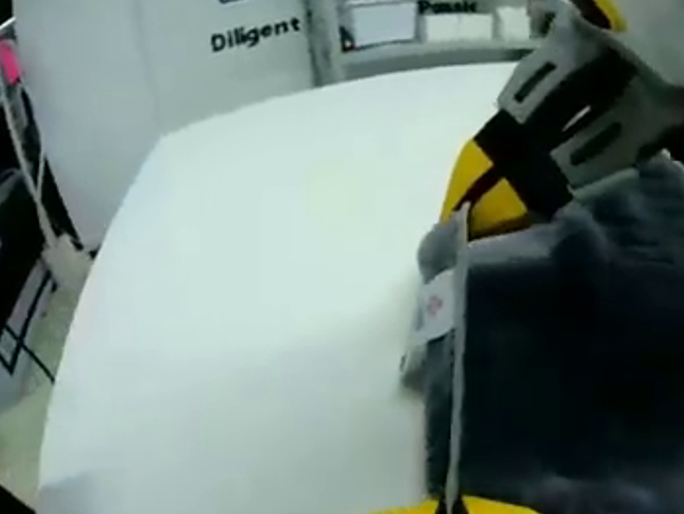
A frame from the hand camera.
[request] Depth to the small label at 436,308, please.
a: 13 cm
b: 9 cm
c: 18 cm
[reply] c
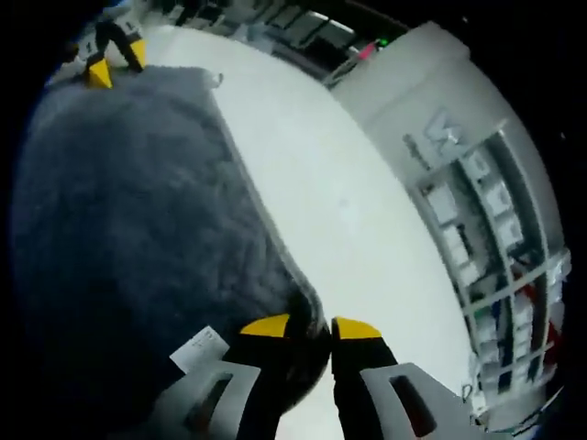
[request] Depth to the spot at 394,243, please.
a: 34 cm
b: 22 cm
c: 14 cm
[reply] a
